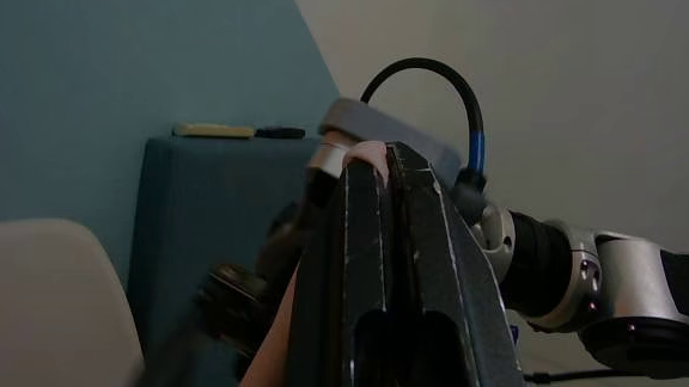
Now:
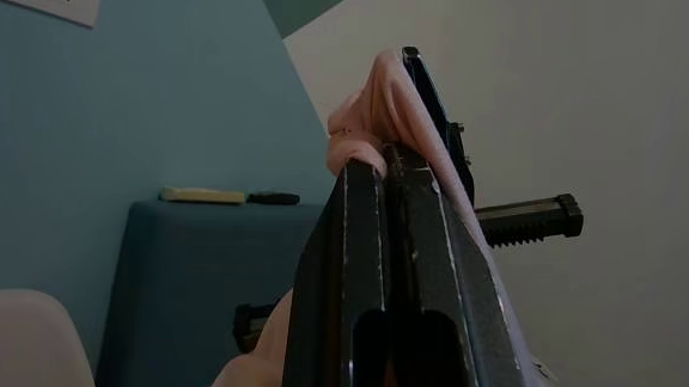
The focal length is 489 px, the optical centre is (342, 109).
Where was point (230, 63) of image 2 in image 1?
[233, 2]
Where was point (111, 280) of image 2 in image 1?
[132, 209]
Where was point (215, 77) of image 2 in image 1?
[220, 15]
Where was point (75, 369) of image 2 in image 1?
[107, 286]
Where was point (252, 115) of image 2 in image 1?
[257, 52]
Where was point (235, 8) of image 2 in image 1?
out of view
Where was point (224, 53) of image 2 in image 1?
out of view
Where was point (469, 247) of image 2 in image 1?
on the gripper
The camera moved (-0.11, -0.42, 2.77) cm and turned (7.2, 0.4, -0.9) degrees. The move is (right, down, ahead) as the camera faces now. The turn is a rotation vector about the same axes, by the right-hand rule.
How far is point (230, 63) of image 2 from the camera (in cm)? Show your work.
Match in image 1: (233, 2)
Lens distortion: small
Corrected for the turn = (233, 2) rotated by (-7.2, -0.4, 0.9) degrees = (233, 63)
Shift in x = 233 − 230 = 3 px, too small to triangulate
Depth ≈ 89.3 cm
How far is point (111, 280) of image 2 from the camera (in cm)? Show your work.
Match in image 1: (132, 209)
Lens distortion: small
Corrected for the turn = (132, 209) rotated by (-7.2, -0.4, 0.9) degrees = (119, 272)
Shift in x = 119 − 111 = 8 px, too small to triangulate
Depth ≈ 76.0 cm
